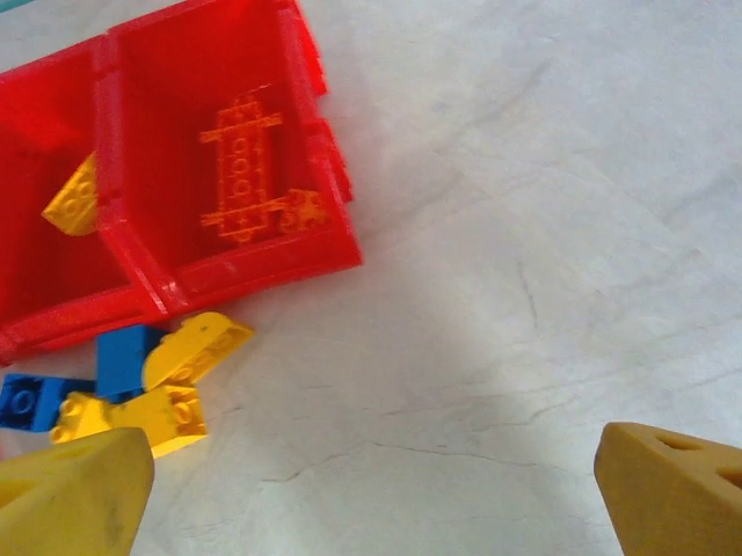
Query: What is the two-direction offset between the gripper axis and the bright red plastic bin at (135,93)?
Result: Left by 14.5cm, up by 5.3cm.
Query: How far away is the blue brick at (31,399) from the hand's fingertips?
Result: About 26.6cm.
Query: Lateral offset, tool tip to the square yellow brick at (168,414)?
Result: Left by 11.3cm.
Query: Estimate how far from the lens the bright red plastic bin at (135,93) is.
Result: About 27.9cm.
